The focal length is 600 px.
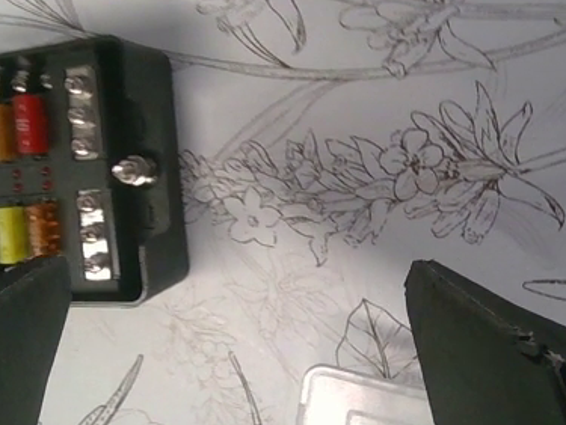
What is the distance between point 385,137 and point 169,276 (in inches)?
3.34

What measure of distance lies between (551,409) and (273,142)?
5.29 inches

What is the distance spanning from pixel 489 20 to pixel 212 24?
3.53 inches

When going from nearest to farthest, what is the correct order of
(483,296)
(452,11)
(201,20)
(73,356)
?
(483,296) → (452,11) → (201,20) → (73,356)

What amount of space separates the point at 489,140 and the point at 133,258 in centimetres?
11.9

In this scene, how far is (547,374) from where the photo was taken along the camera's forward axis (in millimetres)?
85

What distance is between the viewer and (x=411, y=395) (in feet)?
0.650

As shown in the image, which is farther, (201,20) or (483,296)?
(201,20)

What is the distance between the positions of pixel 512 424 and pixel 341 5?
0.139 m

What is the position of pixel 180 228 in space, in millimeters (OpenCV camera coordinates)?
(-36, 6, 208)

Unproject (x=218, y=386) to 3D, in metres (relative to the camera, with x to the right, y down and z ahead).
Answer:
(-0.024, 0.064, 0.217)

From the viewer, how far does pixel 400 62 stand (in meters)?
0.188

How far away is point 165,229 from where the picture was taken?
199mm

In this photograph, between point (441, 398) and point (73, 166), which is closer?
point (441, 398)

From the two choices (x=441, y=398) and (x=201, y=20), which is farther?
(x=201, y=20)

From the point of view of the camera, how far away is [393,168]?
192 mm

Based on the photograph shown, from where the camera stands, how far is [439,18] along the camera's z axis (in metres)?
0.183

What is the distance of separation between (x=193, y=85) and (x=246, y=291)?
0.075 metres

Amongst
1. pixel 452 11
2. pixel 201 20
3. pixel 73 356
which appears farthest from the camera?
pixel 73 356

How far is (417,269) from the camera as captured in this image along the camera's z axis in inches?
5.85

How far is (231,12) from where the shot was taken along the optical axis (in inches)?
7.88

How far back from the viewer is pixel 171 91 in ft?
0.681

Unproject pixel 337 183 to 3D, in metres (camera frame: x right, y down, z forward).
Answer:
(0.018, -0.010, 0.197)
